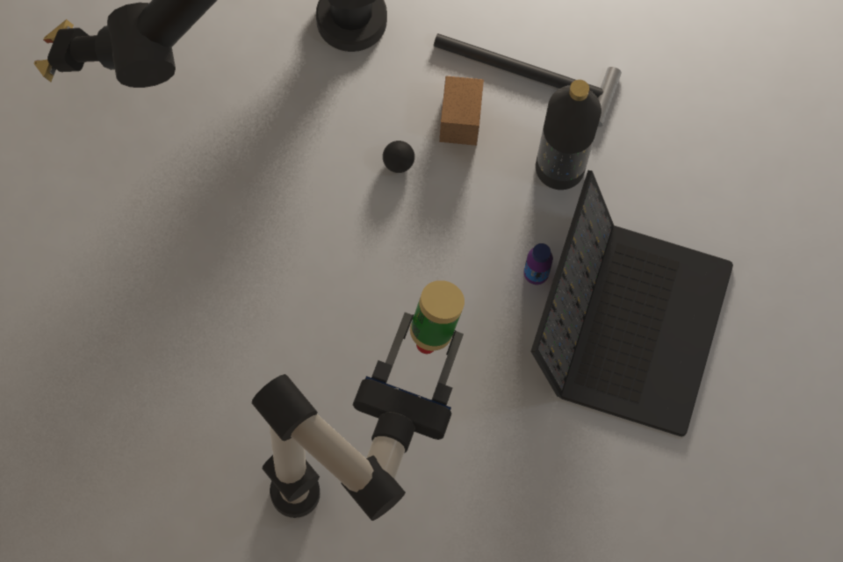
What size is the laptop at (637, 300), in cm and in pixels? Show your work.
Actual size ≈ 32.4 cm
Edges: (602, 411), (657, 238)
Size in the image = √((657 - 602)² + (411 - 238)²) = 182 px
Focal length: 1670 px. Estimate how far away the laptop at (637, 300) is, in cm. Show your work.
Depth = focal length · actual size / size in the image = 1670 · 32.4 / 182 = 297.3 cm
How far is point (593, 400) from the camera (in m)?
2.783
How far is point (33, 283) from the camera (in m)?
2.844
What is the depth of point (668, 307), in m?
2.841
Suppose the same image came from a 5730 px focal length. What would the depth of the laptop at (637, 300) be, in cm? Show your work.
Depth = focal length · actual size / size in the image = 5730 · 32.4 / 182 = 1020.1 cm
